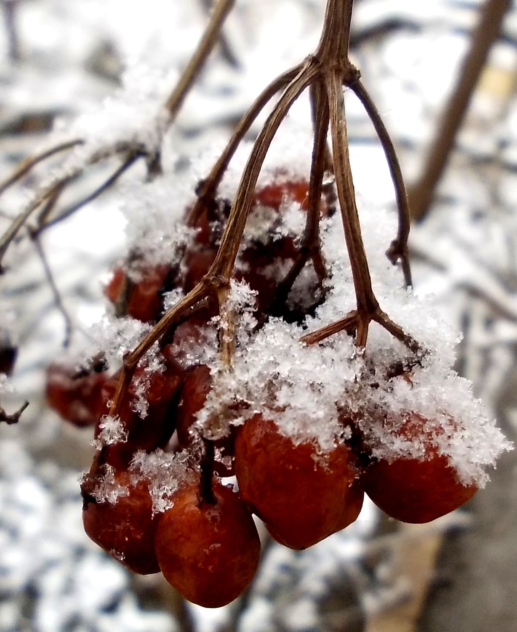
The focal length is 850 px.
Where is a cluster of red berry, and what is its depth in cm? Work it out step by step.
Pixel: (246, 452)
Edge pixels: (107, 288), (325, 537)
Span in pixels = √((325 − 107)² + (537 − 288)²) = 331 px
True span ≈ 2.4 cm
Distance = focal length × true span ÷ span in pixels = 850 × 2.4 ÷ 331 = 6.2 cm
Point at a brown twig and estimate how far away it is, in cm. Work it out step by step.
Pixel: (397, 179)
Edge pixels: (357, 79), (412, 284)
Span in pixels = √((412 − 357)² + (284 − 79)²) = 212 px
True span ≈ 1.7 cm
Distance = focal length × true span ÷ span in pixels = 850 × 1.7 ÷ 212 = 6.8 cm
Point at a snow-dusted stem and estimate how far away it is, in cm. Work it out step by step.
Pixel: (349, 207)
Edge pixels: (330, 74), (364, 343)
Span in pixels = √((364 − 330)² + (343 − 74)²) = 271 px
True span ≈ 2.0 cm
Distance = focal length × true span ÷ span in pixels = 850 × 2.0 ÷ 271 = 6.3 cm
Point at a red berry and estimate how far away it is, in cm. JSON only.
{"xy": [296, 484], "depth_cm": 5.8}
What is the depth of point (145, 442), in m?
0.07
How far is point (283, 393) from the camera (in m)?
0.06
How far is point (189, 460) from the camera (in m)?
0.07
